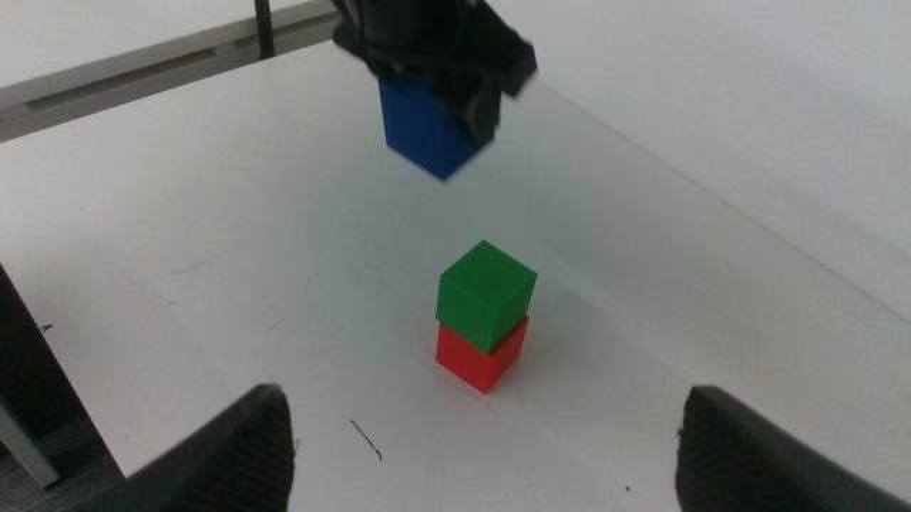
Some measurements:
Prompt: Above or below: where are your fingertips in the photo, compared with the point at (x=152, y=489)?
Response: The fingertips appear above the point at (x=152, y=489) in the photo.

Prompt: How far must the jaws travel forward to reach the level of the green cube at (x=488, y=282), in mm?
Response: That'd be 313 millimetres.

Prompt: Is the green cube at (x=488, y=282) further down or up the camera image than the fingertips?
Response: The green cube at (x=488, y=282) is further up in the camera image.

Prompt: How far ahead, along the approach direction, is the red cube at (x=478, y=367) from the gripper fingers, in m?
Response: 0.324 metres forward.

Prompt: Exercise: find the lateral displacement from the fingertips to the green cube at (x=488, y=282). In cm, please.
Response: Close to 1.7 centimetres right.

